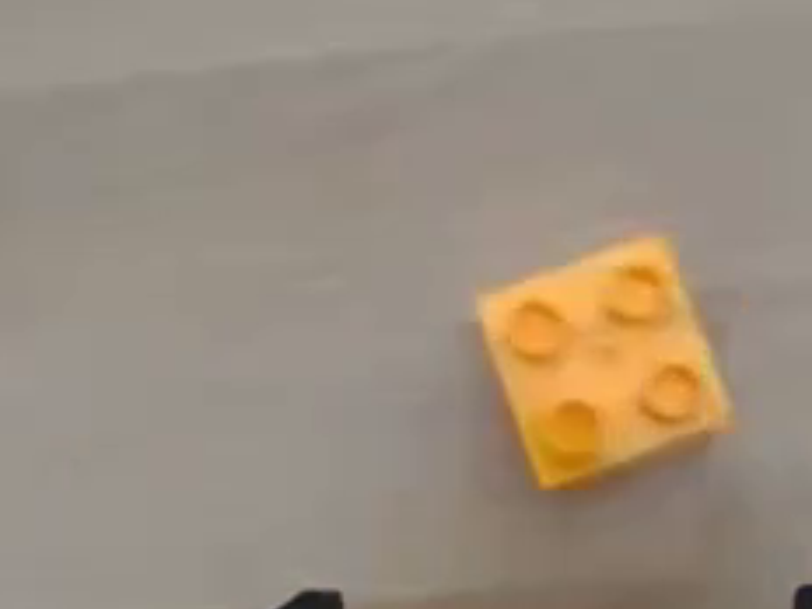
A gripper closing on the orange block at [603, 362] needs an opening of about 3 centimetres.
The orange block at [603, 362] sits 18 centimetres from the camera.
